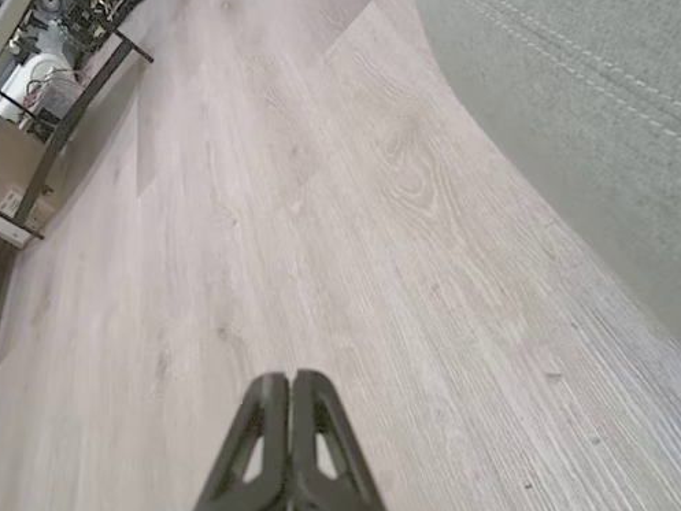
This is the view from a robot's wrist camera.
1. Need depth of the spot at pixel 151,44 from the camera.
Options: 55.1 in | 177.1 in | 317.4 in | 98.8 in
98.8 in
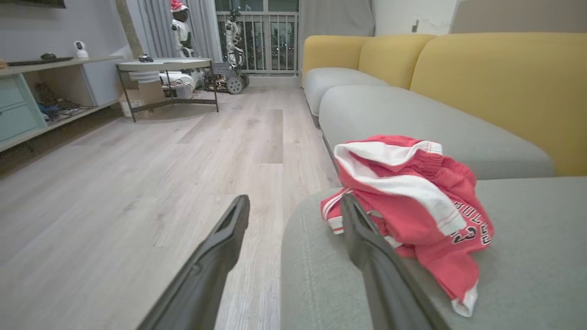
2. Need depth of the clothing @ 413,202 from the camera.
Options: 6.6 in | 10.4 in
10.4 in
